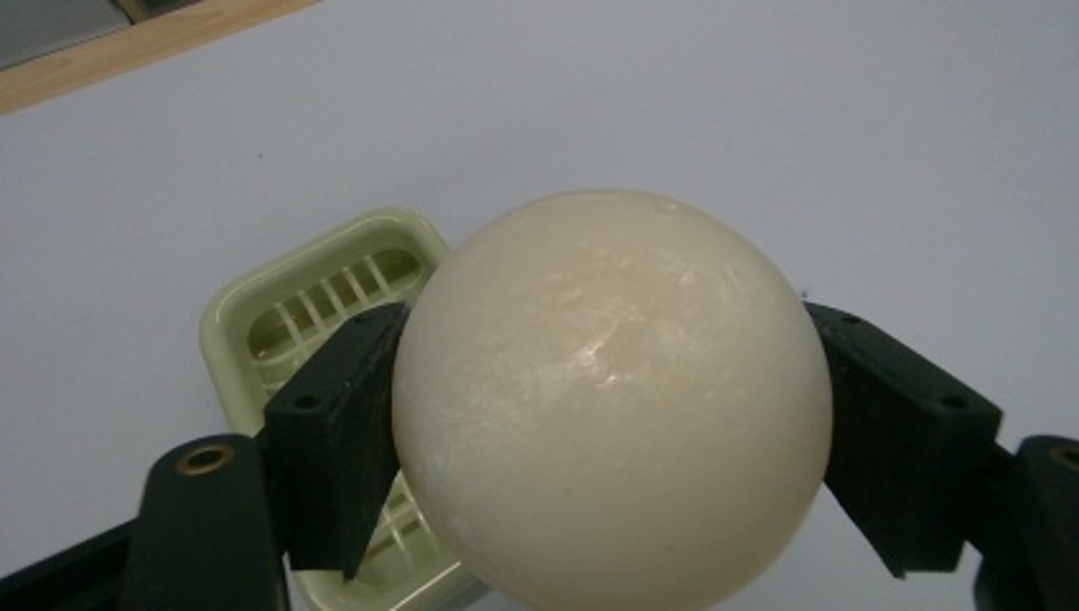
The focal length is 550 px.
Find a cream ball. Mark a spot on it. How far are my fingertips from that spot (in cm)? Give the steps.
Where the fingertips would meet: pixel (586, 342), depth ~ 11.4 cm
Cream ball: pixel (612, 388), depth ~ 6.9 cm
Ahead = object depth - fingertip depth = 6.9 - 11.4 = -4.5 cm
Right of the fingertips ~ -0.1 cm
Down from the fingertips ~ 0.3 cm
Total distance = sqrt(ahead**2 + right**2 + down**2) = sqrt((-4.5)**2 + (-0.1)**2 + 0.3**2) = 4.5 cm
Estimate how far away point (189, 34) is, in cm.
29.9
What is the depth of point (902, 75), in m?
0.272
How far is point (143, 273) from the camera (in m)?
0.225
